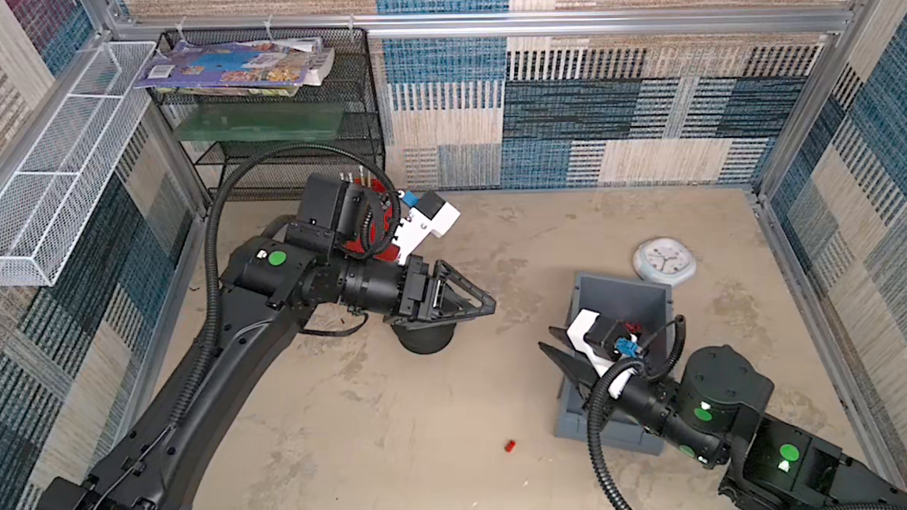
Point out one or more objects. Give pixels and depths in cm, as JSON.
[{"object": "round white clock", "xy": [672, 261], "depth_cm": 108.6}, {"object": "green board on shelf", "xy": [224, 121], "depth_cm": 100.0}, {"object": "black wire shelf rack", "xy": [234, 110], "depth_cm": 105.0}]
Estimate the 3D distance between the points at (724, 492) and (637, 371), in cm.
12.9
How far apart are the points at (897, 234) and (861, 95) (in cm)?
24.3
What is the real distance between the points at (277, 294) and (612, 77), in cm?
80.1
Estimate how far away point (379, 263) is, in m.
0.609
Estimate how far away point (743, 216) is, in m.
1.207
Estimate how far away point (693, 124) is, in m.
1.163
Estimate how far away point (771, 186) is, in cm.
124.0
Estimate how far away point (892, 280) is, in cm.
91.9
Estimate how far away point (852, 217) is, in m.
1.008
